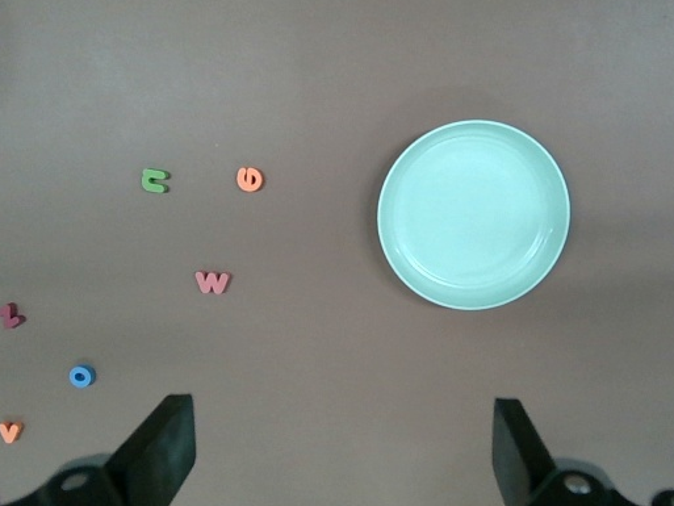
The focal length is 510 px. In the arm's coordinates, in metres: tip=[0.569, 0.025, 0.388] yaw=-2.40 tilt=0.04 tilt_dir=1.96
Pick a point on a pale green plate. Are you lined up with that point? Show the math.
Pale green plate: at (476, 213)
Going straight down, the gripper lands at: (372, 225)
Offset right in the picture ~ 0.111 m
Offset up in the picture ~ 0.013 m
Picture right, in the arm's axes = (cos(yaw), sin(yaw)) = (cos(-2.40), sin(-2.40)) = (-0.737, -0.675)
Picture up, in the arm's axes = (-sin(yaw), cos(yaw)) = (0.675, -0.737)
Move = offset right * picture right + offset up * picture up = 0.111 * (-0.737, -0.675) + 0.013 * (0.675, -0.737) = (-0.073, -0.085) m
Target = tip + move = (0.569, 0.025) + (-0.073, -0.085) = (0.496, -0.060) m
Length of the move = sqrt((-0.073)**2 + (-0.085)**2) = 0.112 m
Lined up (within 0.02 m)? 0.112 >= 0.02, so no
